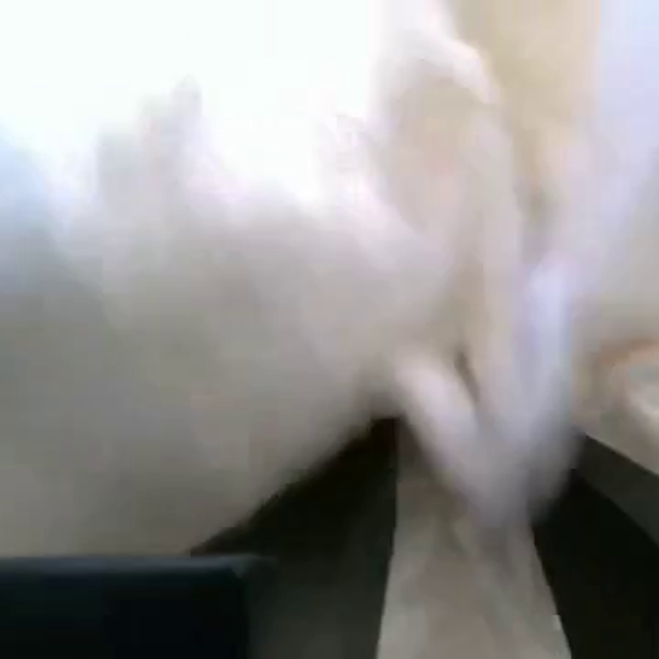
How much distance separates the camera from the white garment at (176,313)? 94 millimetres
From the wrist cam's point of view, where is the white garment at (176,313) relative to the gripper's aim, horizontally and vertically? 47 millimetres left, 25 millimetres up
